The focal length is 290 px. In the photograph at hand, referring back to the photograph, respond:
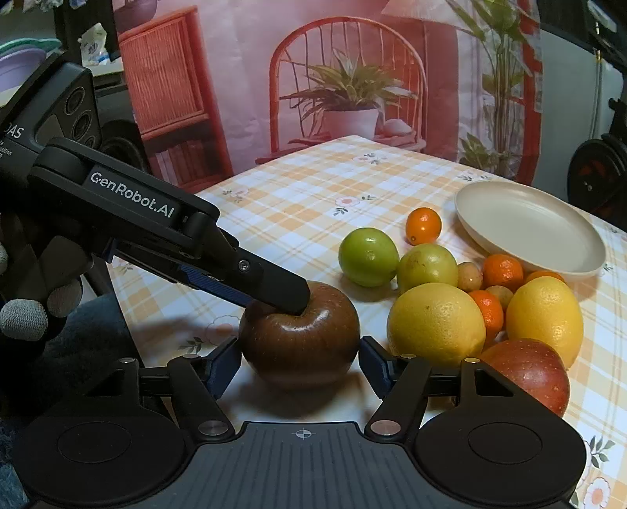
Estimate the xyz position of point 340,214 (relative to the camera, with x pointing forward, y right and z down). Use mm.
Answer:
(330, 47, -68)

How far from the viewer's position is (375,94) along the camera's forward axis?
607mm

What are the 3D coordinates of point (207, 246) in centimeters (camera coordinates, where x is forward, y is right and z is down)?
(10.0, -3.3, -1.0)

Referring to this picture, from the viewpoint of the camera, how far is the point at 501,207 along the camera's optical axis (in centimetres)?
29.1

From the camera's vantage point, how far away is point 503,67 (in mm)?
538

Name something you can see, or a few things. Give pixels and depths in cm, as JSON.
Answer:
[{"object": "cream plate", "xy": [529, 231], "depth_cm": 25.1}, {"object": "dark red apple", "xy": [300, 337], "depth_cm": 11.7}]

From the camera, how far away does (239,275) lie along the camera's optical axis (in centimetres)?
11.9

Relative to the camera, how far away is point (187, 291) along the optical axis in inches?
10.22

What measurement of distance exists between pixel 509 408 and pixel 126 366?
10.8 cm

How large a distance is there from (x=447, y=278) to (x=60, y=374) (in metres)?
0.297

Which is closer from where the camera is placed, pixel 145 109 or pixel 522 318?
pixel 522 318

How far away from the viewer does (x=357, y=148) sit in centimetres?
54.1

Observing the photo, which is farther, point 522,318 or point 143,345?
point 143,345

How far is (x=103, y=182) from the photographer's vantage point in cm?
7.9

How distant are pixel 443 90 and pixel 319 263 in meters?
0.698

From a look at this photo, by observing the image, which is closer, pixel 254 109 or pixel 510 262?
pixel 510 262

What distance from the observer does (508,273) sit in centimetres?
18.2

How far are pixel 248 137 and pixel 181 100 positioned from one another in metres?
0.192
